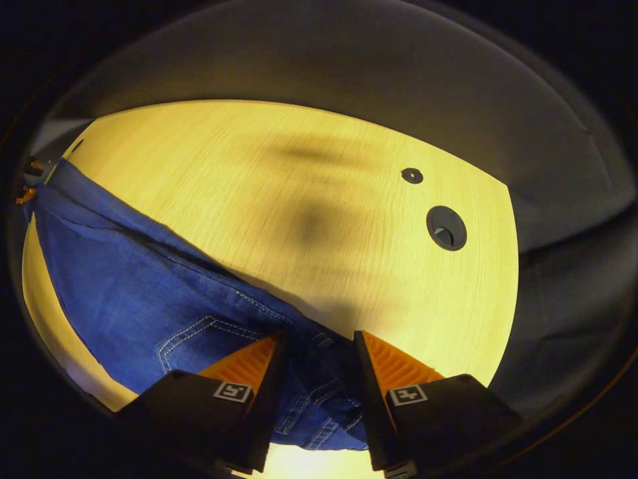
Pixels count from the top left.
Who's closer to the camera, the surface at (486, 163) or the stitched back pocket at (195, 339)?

The stitched back pocket at (195, 339).

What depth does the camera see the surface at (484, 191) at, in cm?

23.1 cm.

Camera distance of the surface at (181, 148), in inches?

7.8 in.

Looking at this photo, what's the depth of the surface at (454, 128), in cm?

18.2 cm.

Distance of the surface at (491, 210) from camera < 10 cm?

No.

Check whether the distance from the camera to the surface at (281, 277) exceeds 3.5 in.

Yes.

